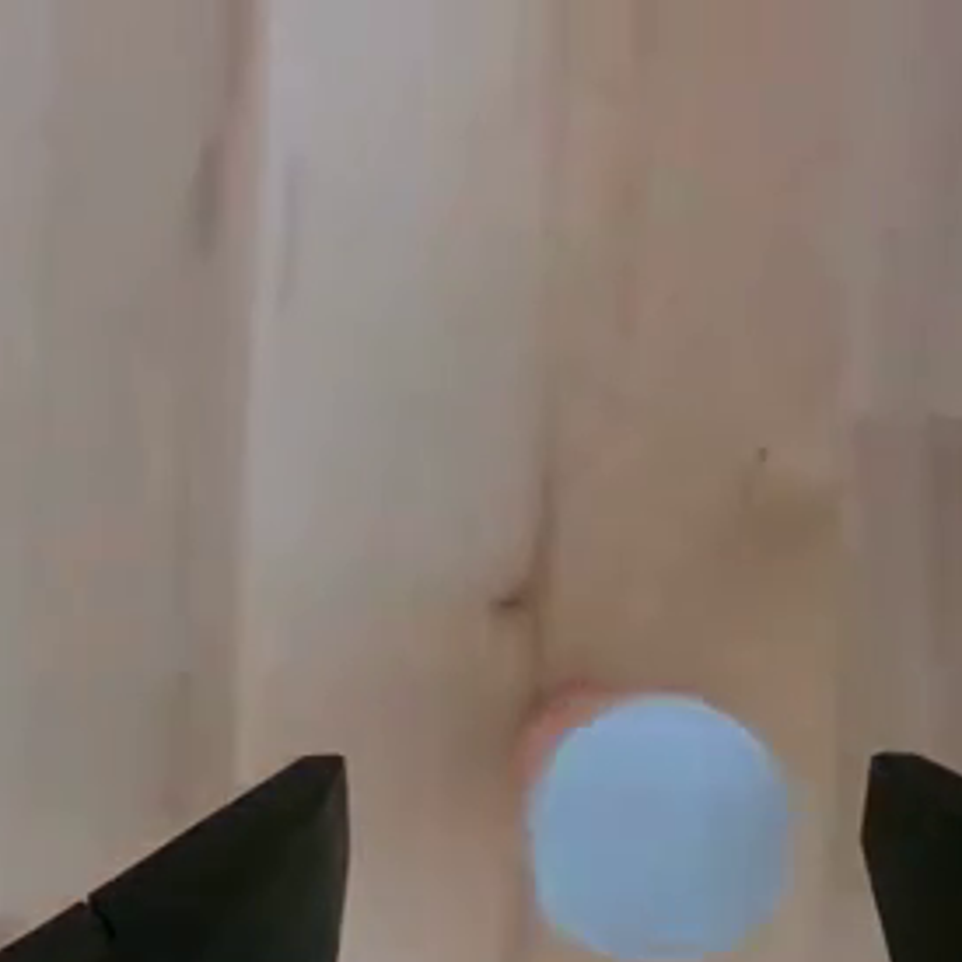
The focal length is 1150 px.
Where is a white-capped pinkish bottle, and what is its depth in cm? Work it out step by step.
Location: (648, 830)
Edge pixels: (522, 827), (788, 827)
Size in the image = 788 - 522 = 266 px
Physical size: about 2.6 cm
Depth = focal length * physical size / size in the image = 1150 * 2.6 / 266 = 11.2 cm
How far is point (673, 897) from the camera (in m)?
0.111
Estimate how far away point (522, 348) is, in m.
0.173
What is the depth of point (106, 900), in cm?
7.6
